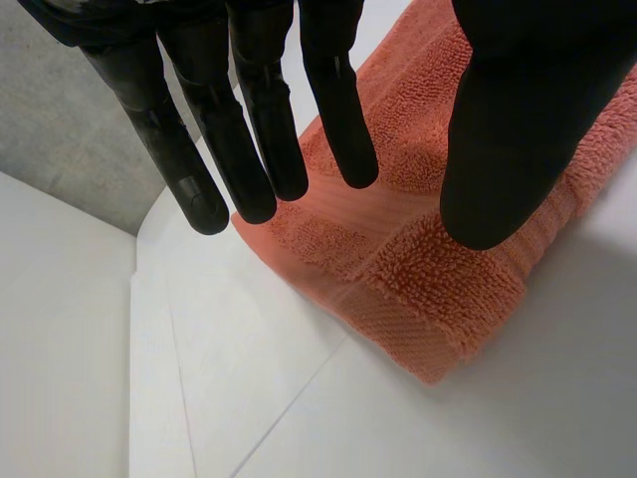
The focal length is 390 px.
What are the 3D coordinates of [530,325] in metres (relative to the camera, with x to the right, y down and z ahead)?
(0.072, 0.028, 0.133)

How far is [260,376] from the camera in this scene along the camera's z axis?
223 mm

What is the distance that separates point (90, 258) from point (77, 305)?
4.46 inches

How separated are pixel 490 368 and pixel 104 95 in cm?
62.9

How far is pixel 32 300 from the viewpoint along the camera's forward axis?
0.38m

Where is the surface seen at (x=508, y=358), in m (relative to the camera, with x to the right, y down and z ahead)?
(0.065, 0.040, 0.133)

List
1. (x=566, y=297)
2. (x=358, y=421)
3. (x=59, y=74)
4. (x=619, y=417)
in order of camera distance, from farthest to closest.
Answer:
(x=59, y=74) > (x=358, y=421) > (x=566, y=297) > (x=619, y=417)

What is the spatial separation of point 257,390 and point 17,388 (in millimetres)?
204

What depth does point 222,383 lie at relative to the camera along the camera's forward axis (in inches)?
9.70

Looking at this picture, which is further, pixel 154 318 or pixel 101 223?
pixel 101 223

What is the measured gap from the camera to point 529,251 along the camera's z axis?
0.392 feet

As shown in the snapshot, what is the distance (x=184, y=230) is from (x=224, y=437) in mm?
282

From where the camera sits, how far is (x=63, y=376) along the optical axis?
0.32 meters

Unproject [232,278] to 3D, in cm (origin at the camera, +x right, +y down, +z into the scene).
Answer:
(-6.8, 2.8, 30.4)

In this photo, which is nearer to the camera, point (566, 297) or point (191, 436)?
point (566, 297)

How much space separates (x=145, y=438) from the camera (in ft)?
0.93

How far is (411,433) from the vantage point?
145mm

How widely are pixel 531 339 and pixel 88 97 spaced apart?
0.64 metres

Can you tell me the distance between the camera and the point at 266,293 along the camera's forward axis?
260 millimetres

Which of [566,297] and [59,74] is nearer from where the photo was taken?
[566,297]

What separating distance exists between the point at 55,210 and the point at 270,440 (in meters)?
0.52

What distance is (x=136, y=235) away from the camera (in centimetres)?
66.9

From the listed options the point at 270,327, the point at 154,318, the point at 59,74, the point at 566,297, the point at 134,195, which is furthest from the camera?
the point at 134,195
